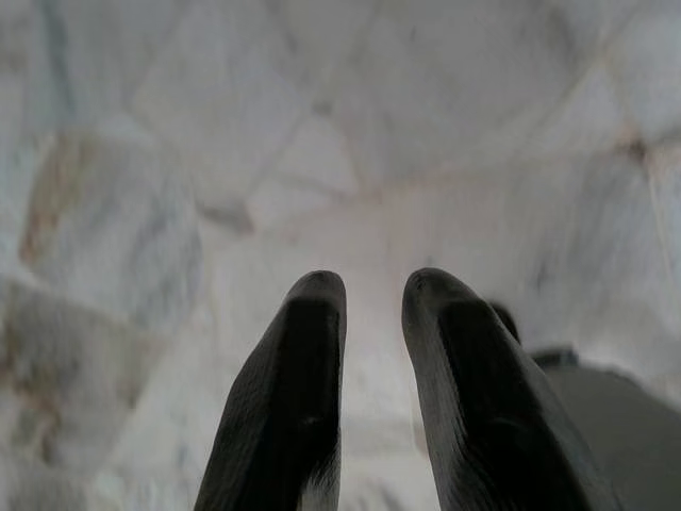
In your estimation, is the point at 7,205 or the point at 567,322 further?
the point at 7,205

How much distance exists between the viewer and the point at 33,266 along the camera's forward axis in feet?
2.972

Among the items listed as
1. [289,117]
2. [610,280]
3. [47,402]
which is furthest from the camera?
[47,402]

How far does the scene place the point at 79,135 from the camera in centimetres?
89.0

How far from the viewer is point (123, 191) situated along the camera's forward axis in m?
0.858

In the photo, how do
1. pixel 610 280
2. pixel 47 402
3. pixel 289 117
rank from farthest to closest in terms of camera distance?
pixel 47 402 > pixel 289 117 > pixel 610 280

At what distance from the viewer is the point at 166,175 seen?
2.738ft

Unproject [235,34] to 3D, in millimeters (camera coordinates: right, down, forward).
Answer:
(-205, -418, 817)

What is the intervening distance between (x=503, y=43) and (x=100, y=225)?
2.670 feet

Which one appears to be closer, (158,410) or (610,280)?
(610,280)

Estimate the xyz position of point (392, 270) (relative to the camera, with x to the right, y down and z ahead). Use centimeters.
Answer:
(7.8, 2.8, 69.0)

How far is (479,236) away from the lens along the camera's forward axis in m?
0.654

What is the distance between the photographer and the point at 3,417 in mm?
915

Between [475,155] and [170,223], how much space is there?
0.566 meters

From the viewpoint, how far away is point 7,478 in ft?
2.979

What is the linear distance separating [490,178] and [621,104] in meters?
0.207

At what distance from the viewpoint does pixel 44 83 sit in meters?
0.916

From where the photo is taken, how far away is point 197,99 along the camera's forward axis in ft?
2.724

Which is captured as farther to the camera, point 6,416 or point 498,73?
point 6,416

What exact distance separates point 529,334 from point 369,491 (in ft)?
1.193

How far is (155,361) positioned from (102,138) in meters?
0.465

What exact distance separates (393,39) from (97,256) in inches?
27.61

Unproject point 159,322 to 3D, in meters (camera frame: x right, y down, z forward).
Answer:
(-0.355, 0.132, 0.827)
